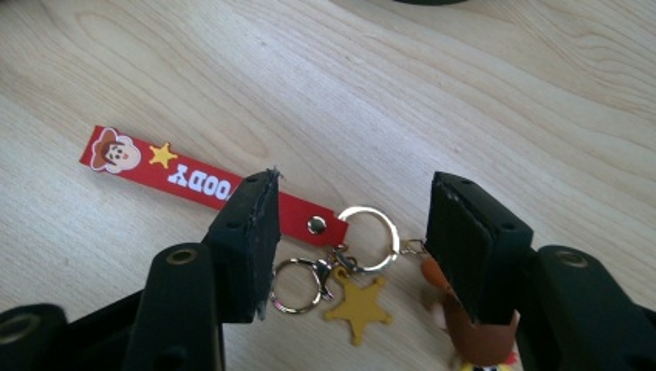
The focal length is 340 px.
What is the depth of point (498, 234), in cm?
7.1
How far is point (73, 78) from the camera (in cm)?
14.5
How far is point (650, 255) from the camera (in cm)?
16.7
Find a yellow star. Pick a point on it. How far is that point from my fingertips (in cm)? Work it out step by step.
Where the fingertips would meet: at (353, 211), depth ≈ 11.2 cm
Yellow star: at (356, 308), depth ≈ 14.5 cm
Ahead = object depth - fingertip depth = 14.5 - 11.2 = 3.3 cm
Right of the fingertips ≈ 0.4 cm
Down from the fingertips ≈ 4.5 cm
Distance = √(ahead² + right² + down²) = √(3.3² + 0.4² + 4.5²) = 5.6 cm
